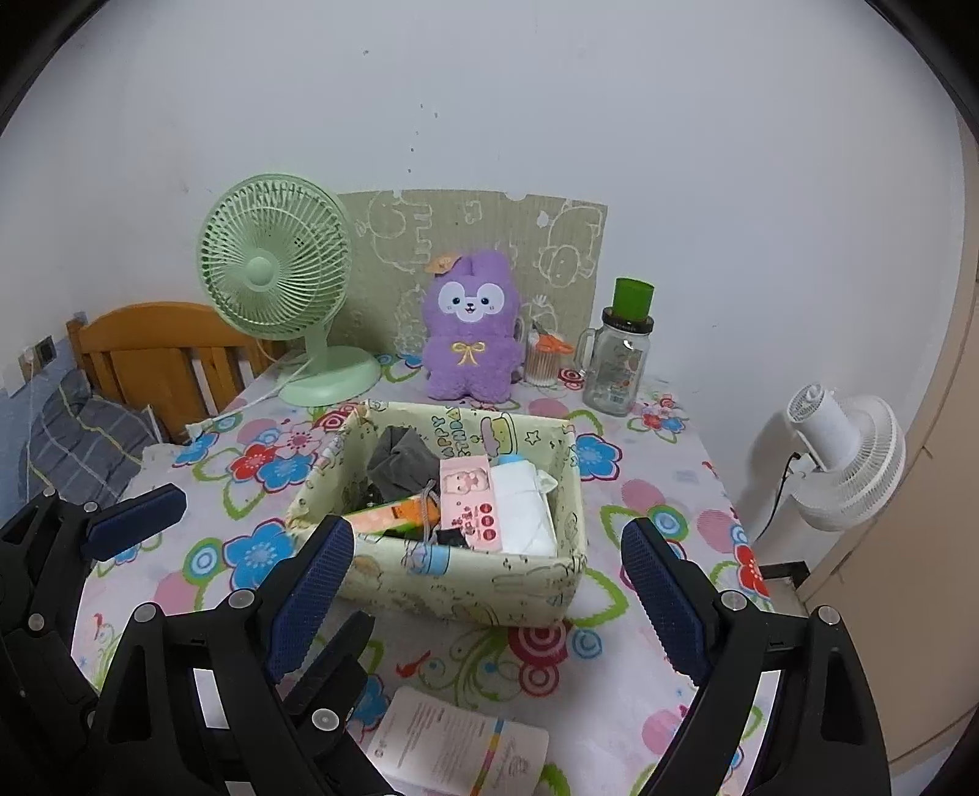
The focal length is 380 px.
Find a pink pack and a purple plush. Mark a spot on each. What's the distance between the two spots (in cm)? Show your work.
Pink pack: at (467, 507), depth ≈ 26.3 cm
Purple plush: at (470, 308), depth ≈ 49.9 cm
Difference across the image ≈ 21.4 cm
Depth difference = 49.9 - 26.3 = 23.6 cm
Total distance = √(difference across the image² + depth difference²) = √(21.4² + 23.6²) = 31.9 cm
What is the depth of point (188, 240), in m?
0.525
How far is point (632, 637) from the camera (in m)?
0.252
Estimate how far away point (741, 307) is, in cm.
53.8
